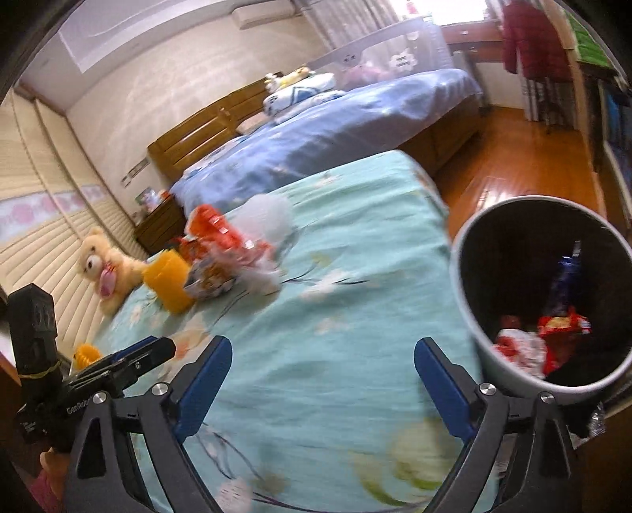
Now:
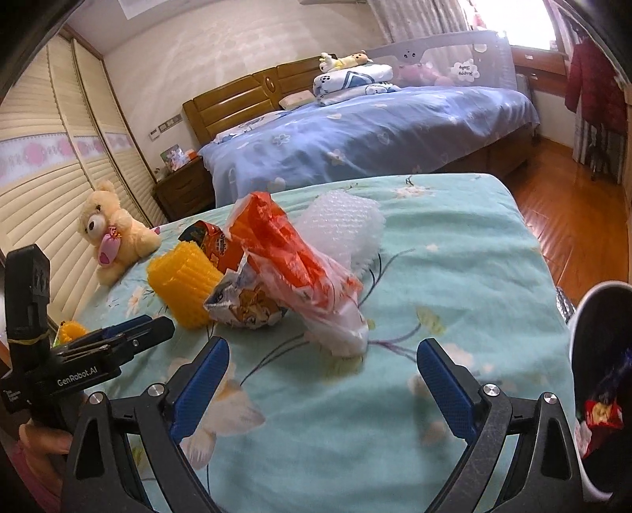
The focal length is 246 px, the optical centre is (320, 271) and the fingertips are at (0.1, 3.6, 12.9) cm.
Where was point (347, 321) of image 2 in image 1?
[261, 267]
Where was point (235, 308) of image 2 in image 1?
[201, 282]
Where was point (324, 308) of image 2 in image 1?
[244, 261]
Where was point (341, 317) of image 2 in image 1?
[257, 265]
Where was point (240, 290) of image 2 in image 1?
[203, 270]
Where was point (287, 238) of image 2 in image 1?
[220, 227]
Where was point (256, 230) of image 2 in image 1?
[204, 227]
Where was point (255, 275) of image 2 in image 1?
[210, 257]
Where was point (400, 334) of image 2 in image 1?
[302, 272]
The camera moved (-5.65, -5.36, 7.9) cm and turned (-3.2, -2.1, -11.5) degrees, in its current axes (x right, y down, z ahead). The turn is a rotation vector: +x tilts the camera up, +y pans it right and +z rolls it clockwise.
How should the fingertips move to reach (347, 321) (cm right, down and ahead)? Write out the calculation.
Match in image 1: (261, 267)
Lens distortion: small
Corrected for the turn = (261, 267) rotated by (3.2, 2.1, 11.5) degrees = (274, 243)
Parallax in y = 243 - 321 = -78 px
Pixels from centre = 243 - 271 = -28 px
Depth = (focal length * move down - pixels from centre * move ahead) / parallax = (246 * (-5.36) - (-28) * 7.9) / (-78) = (-1318.56 - (-221.2)) / (-78) = -1097.36 / (-78) = 14.1 cm
Right of the camera = (x - centre x) * depth / focal length = (347 - 320) * 14.1 / 246 = 1.5 cm
Down from the camera = (y - centre y) * depth / focal length = (321 - 271) * 14.1 / 246 = 2.9 cm
Offset = (right, down, depth) - fingertips = (1.5, 2.9, 14.1) - (0.1, 3.6, 12.9) = (1.4, -0.7, 1.2) cm
Would closing now pinch that exact spot? maybe
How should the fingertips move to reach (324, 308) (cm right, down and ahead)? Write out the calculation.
Match in image 1: (244, 261)
Lens distortion: small
Corrected for the turn = (244, 261) rotated by (3.2, 2.1, 11.5) degrees = (258, 233)
Parallax in y = 233 - 308 = -75 px
Pixels from centre = 233 - 271 = -38 px
Depth = (focal length * move down - pixels from centre * move ahead) / parallax = (246 * (-5.36) - (-38) * 7.9) / (-75) = (-1318.56 - (-300.2)) / (-75) = -1018.36 / (-75) = 13.6 cm
Right of the camera = (x - centre x) * depth / focal length = (324 - 320) * 13.6 / 246 = 0.2 cm
Down from the camera = (y - centre y) * depth / focal length = (308 - 271) * 13.6 / 246 = 2.0 cm
Offset = (right, down, depth) - fingertips = (0.2, 2.0, 13.6) - (0.1, 3.6, 12.9) = (0.1, -1.6, 0.7) cm
Would closing now pinch that exact spot? maybe
